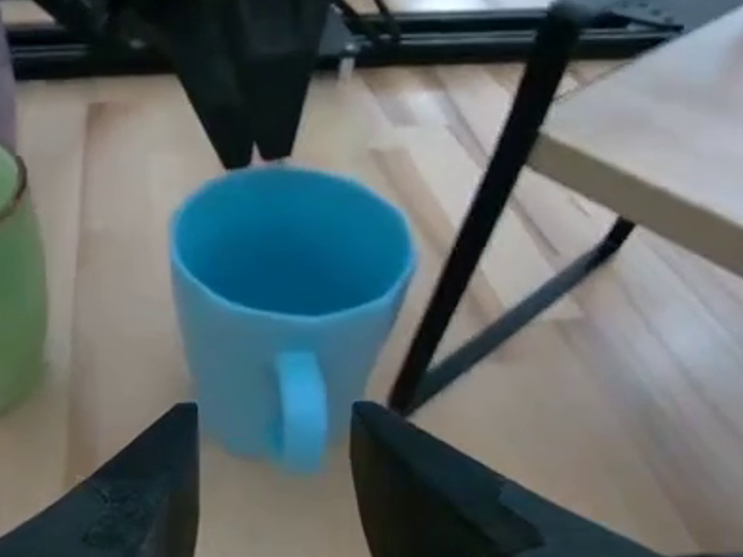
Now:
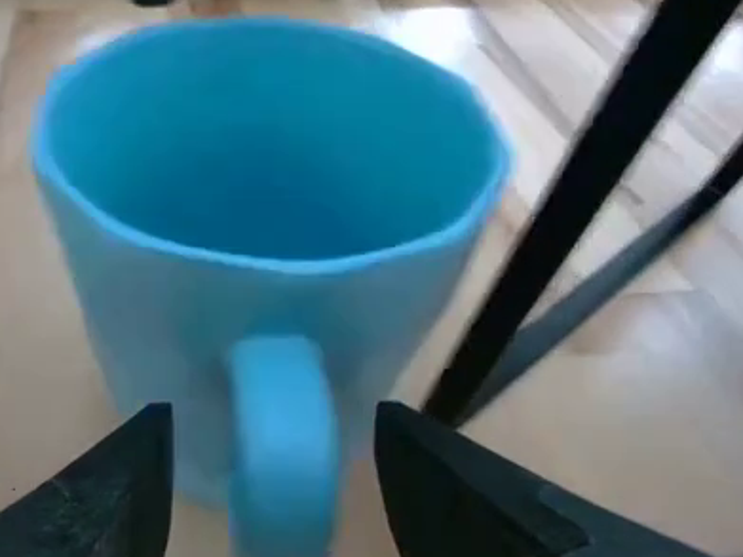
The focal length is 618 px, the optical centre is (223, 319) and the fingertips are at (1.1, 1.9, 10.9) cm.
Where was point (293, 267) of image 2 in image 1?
[302, 319]
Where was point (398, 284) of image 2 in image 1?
[355, 326]
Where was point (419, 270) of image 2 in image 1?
[368, 320]
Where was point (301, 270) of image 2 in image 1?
[306, 321]
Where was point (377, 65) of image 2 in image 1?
[346, 194]
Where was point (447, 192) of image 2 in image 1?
[383, 271]
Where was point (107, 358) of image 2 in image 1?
[200, 376]
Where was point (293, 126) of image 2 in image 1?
[304, 226]
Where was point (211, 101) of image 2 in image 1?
[256, 214]
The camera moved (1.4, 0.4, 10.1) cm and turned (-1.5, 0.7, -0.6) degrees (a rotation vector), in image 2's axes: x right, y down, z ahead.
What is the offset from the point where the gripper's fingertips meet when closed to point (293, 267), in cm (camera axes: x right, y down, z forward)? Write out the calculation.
In image 1: (302, 319)
Lens distortion: small, but the parallax is too slight for a reliable depth
Depth ~ 9.0 cm
Right of the camera = (x - centre x) * depth / focal length = (293 - 223) * 9.0 / 618 = 1.0 cm
Down from the camera = (y - centre y) * depth / focal length = (267 - 319) * 9.0 / 618 = -0.8 cm
From the fingertips = (right, down, depth) - fingertips = (1.0, -0.8, 9.0) - (1.1, 1.9, 10.9) = (-0.1, -2.7, -1.9) cm
Would closing now pinch that exact spot? no
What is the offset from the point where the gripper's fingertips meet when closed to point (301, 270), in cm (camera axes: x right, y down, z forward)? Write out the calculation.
In image 1: (306, 321)
Lens distortion: small, but the parallax is too slight for a reliable depth
Depth ~ 9.0 cm
Right of the camera = (x - centre x) * depth / focal length = (301 - 223) * 9.0 / 618 = 1.1 cm
Down from the camera = (y - centre y) * depth / focal length = (270 - 319) * 9.0 / 618 = -0.7 cm
From the fingertips = (right, down, depth) - fingertips = (1.1, -0.7, 9.0) - (1.1, 1.9, 10.9) = (0.0, -2.6, -1.9) cm
Would closing now pinch that exact spot? no
